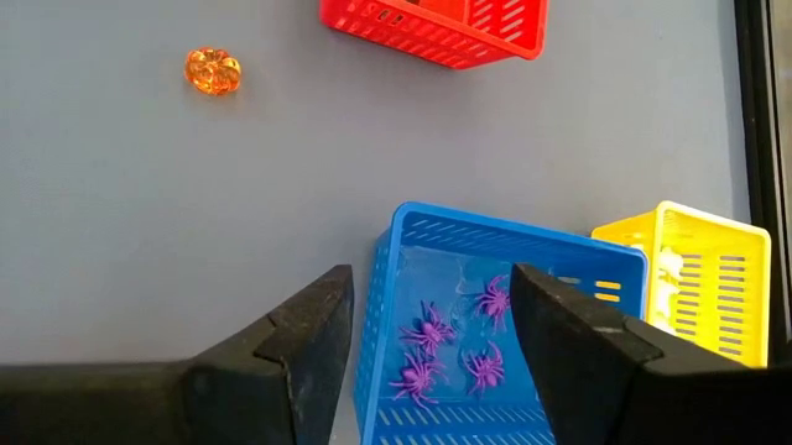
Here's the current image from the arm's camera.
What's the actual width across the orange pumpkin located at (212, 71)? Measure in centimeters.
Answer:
Approximately 2.4 centimeters.
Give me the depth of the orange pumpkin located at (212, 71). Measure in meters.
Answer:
Estimated at 0.180 meters.
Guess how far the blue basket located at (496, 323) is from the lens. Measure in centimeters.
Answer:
Roughly 24.3 centimeters from the viewpoint.
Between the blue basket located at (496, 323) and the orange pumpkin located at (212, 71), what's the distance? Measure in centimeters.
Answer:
Best guess: 20.4 centimeters.
